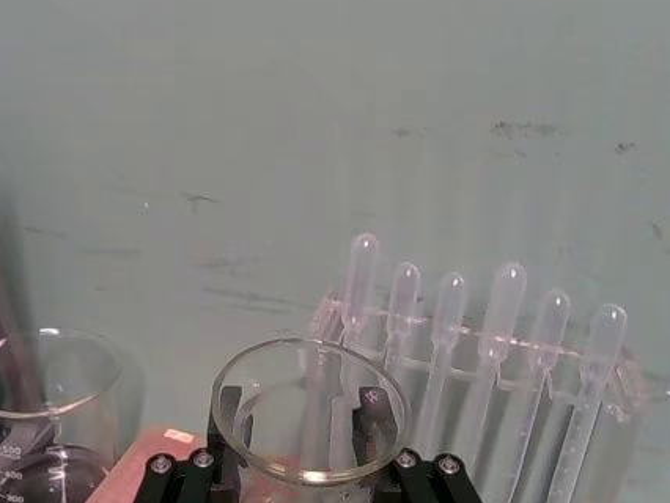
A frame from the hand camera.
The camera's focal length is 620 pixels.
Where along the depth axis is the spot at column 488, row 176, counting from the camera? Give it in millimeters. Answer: 334 millimetres or so.
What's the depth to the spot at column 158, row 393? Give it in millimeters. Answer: Roughly 436 millimetres.
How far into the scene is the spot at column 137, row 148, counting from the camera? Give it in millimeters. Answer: It's about 369 millimetres away.
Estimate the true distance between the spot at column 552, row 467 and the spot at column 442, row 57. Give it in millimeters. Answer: approx 250 millimetres
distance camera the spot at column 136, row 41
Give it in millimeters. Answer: Depth: 344 millimetres.
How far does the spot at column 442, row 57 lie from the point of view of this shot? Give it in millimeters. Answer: 315 millimetres or so.
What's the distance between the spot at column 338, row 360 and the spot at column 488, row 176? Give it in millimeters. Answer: Around 198 millimetres.
